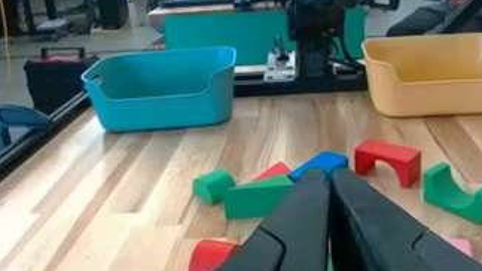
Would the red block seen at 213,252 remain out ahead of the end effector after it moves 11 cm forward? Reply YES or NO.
YES
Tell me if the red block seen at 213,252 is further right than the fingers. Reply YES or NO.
NO
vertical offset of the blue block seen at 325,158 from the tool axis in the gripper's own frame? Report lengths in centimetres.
15.5 down
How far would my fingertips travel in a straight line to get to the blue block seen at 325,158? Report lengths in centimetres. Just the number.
37.3
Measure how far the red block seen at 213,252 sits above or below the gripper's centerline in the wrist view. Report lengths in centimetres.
17.4 down
